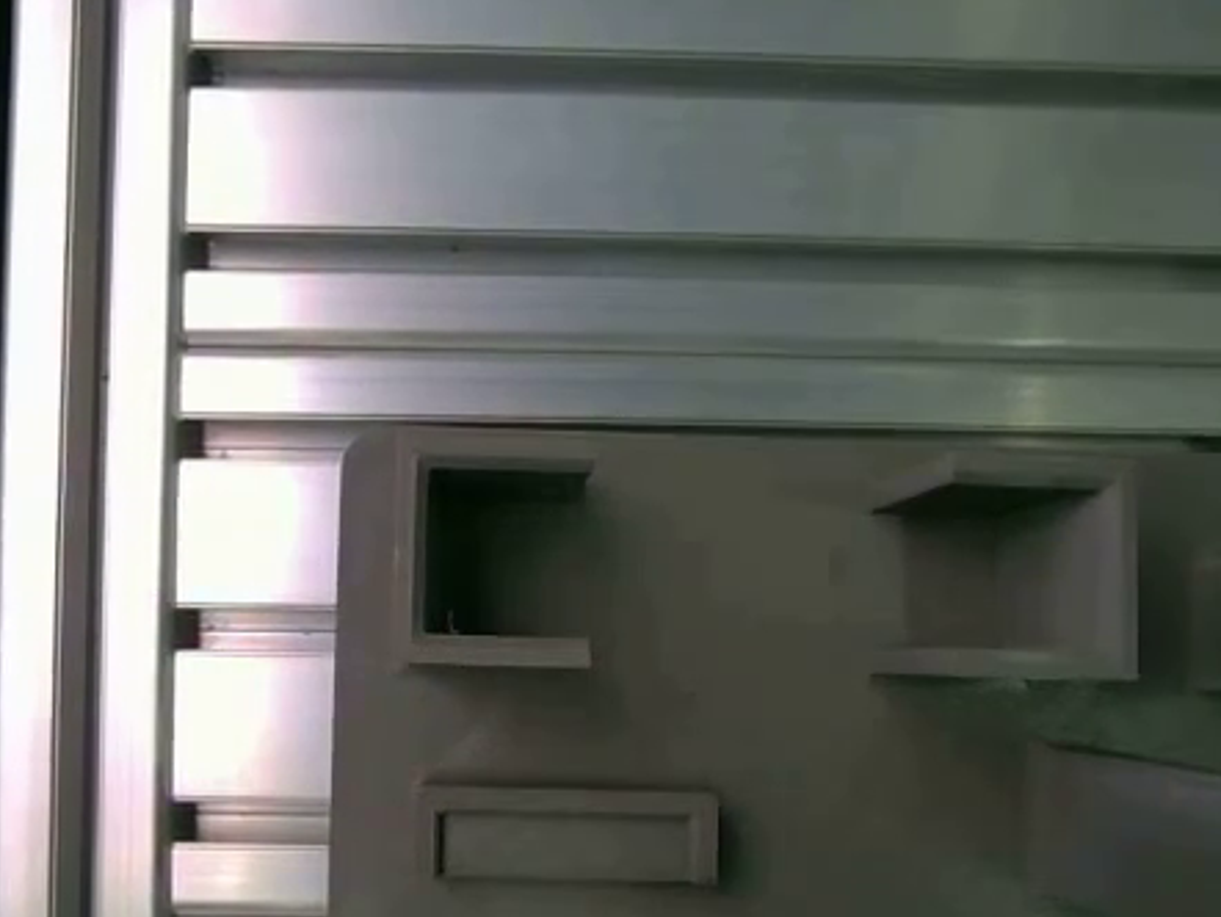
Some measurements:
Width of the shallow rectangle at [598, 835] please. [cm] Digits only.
1.8
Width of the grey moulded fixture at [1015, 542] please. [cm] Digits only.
4.6
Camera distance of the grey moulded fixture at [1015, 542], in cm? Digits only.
21.6
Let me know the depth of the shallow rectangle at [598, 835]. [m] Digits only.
0.212
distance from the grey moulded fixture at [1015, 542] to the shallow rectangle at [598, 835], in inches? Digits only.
4.0
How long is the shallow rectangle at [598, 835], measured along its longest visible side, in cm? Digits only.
5.5
